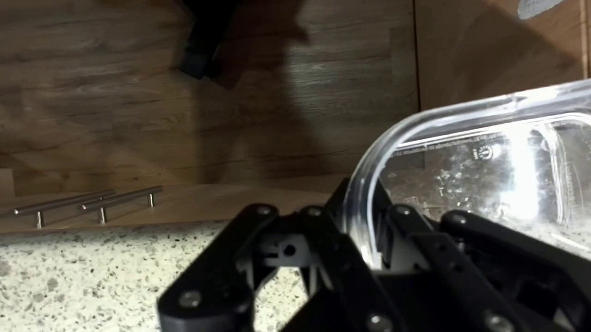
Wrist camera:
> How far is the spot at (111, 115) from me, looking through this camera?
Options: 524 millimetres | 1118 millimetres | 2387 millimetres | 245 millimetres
1118 millimetres
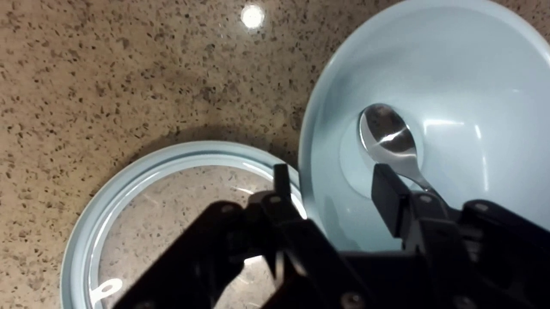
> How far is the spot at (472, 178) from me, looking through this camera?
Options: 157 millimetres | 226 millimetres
226 millimetres
